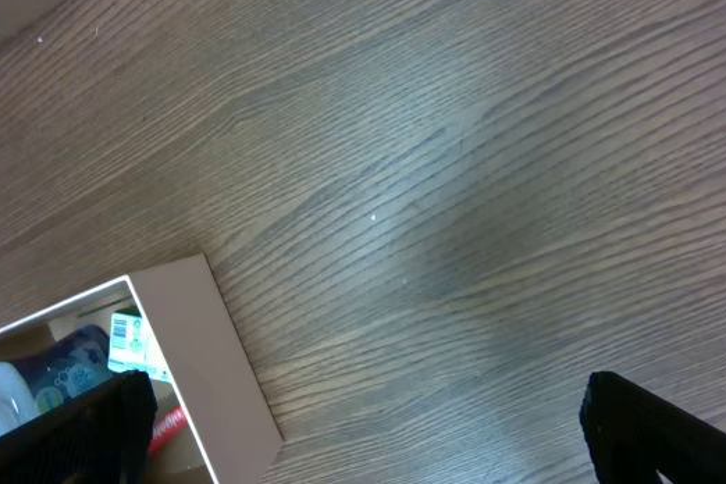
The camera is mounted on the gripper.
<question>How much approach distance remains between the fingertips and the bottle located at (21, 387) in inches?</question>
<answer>~7.1 inches.</answer>
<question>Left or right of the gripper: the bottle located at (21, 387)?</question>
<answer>Left.</answer>
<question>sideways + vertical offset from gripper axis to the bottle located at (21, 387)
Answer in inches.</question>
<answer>Left by 10.0 inches; down by 6.7 inches.</answer>
